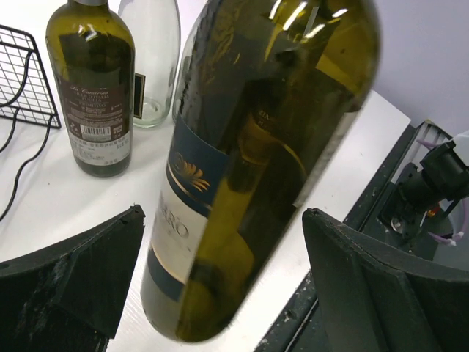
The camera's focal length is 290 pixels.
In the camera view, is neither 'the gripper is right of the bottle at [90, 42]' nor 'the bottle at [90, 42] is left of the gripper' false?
Yes.
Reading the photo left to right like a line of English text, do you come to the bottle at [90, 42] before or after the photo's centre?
Before.
